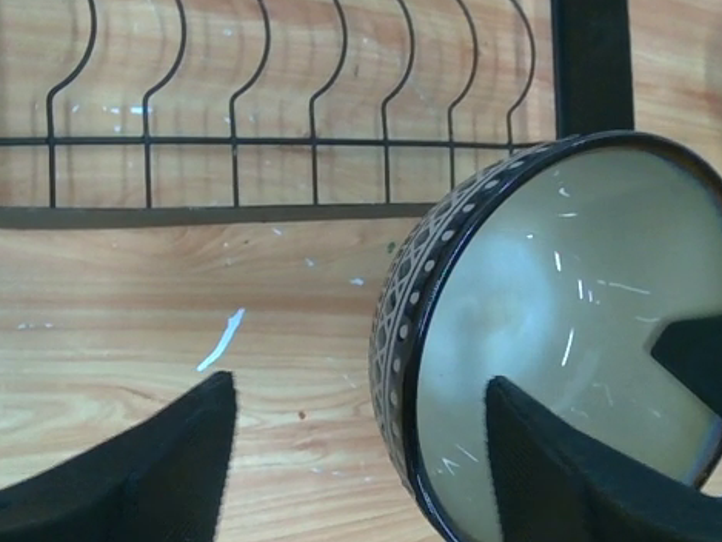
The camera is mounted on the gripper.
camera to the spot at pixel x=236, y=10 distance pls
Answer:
0.309 m
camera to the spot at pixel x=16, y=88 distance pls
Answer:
0.273 m
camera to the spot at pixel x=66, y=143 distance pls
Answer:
0.272 m
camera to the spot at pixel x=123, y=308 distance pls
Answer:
0.286 m
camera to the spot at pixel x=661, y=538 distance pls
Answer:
0.060 m
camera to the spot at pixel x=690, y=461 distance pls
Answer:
0.188 m
